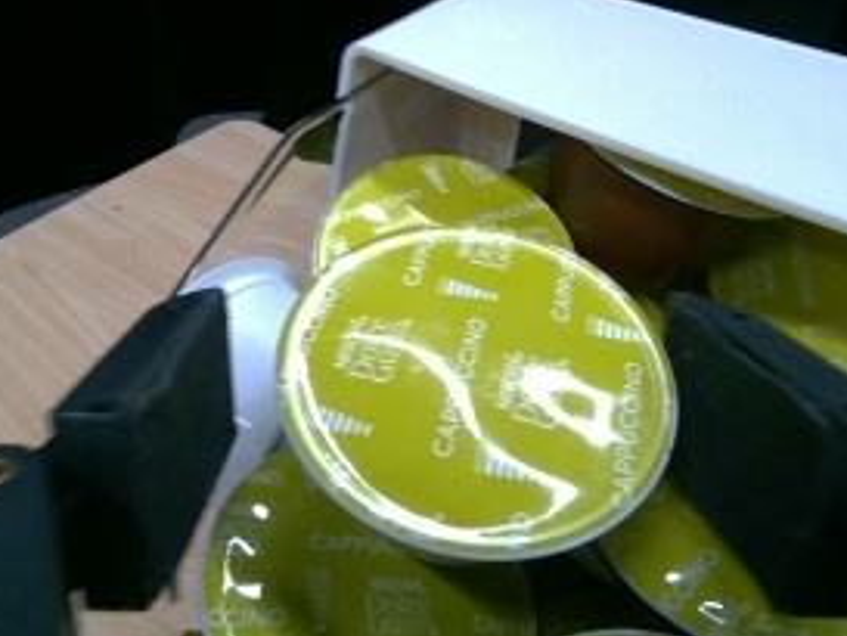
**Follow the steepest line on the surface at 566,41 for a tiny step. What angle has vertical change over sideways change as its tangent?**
1 degree

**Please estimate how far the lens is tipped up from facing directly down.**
44 degrees

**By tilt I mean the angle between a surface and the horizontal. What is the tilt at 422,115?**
76 degrees

